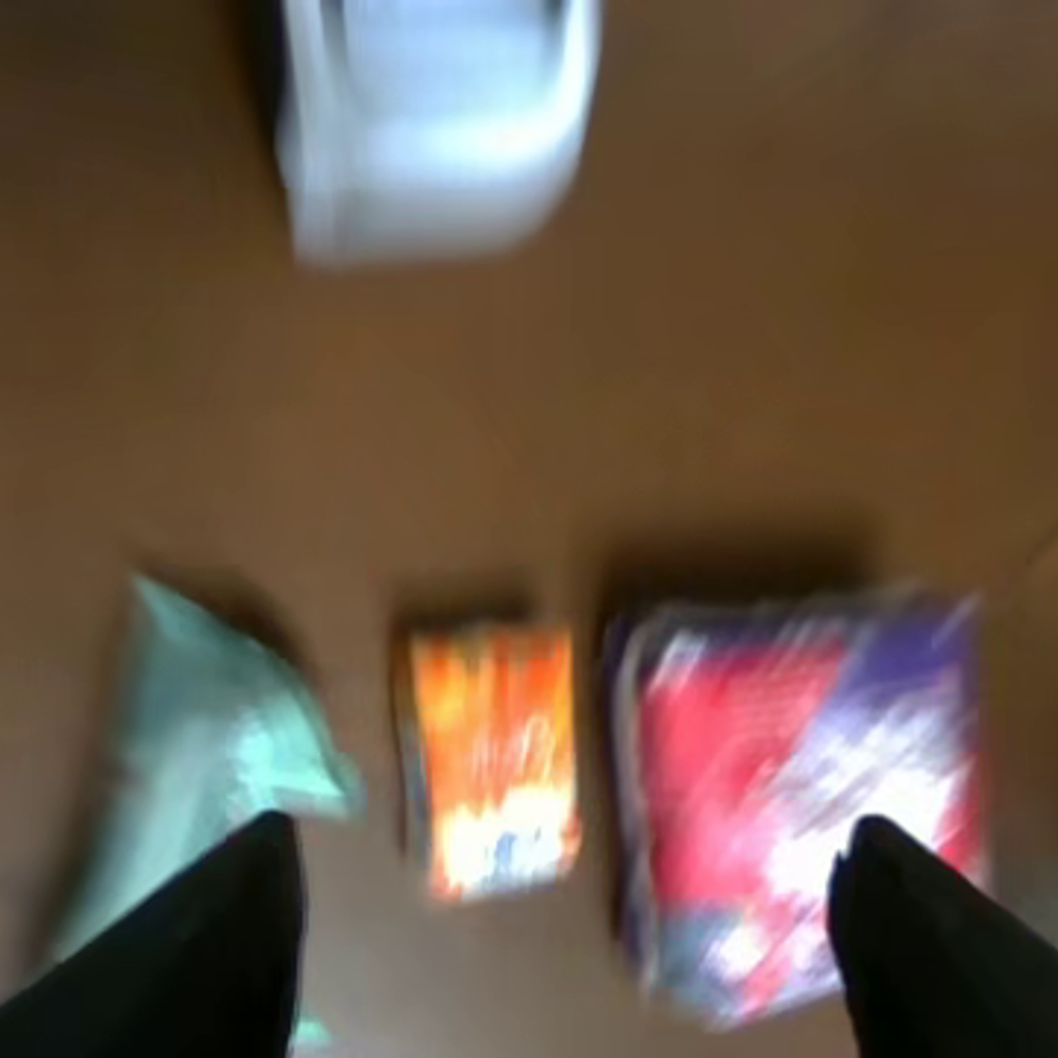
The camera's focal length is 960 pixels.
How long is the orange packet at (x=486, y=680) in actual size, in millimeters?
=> 85 millimeters
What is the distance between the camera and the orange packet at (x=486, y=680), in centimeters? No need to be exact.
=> 31 centimeters
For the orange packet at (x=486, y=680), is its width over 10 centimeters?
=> no
